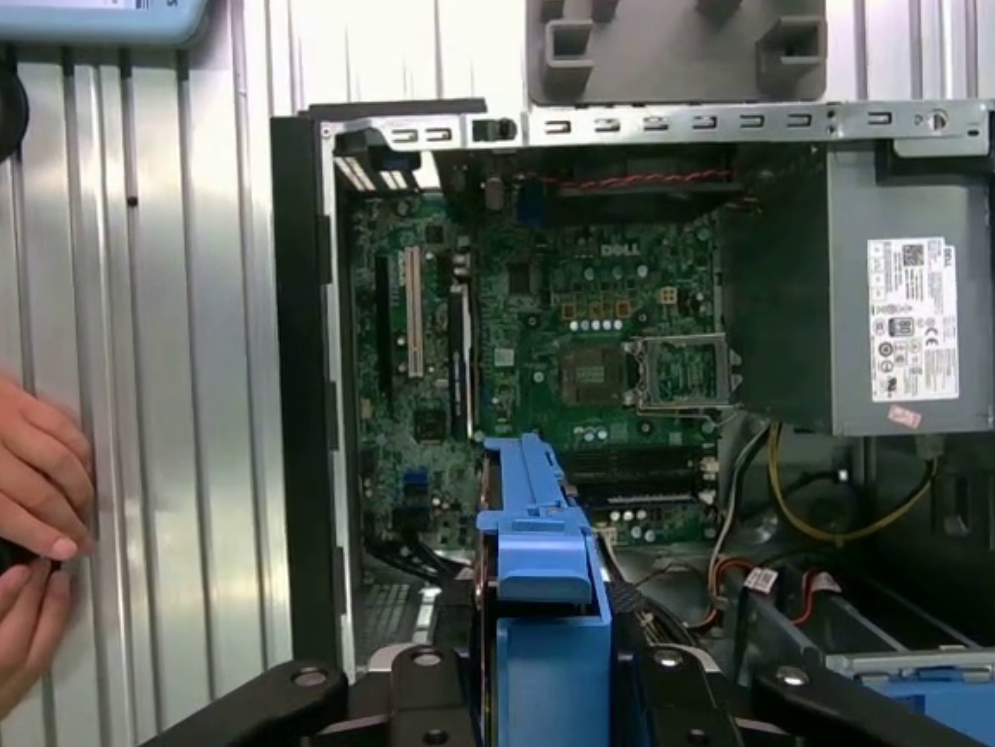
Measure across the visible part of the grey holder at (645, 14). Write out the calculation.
Actual span ≈ 19.0 cm
Opposite edges: (530, 16), (823, 16)
Apparent span = 823 − 530 = 293 px
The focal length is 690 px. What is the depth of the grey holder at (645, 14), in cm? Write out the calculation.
Distance = focal length × actual span ÷ apparent span = 690 × 19.0 ÷ 293 = 44.7 cm
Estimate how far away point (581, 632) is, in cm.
12.9
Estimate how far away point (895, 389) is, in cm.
32.5
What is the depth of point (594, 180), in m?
0.320
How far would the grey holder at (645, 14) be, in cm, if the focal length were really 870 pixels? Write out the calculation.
Distance = focal length × actual span ÷ apparent span = 870 × 19.0 ÷ 293 = 56.4 cm
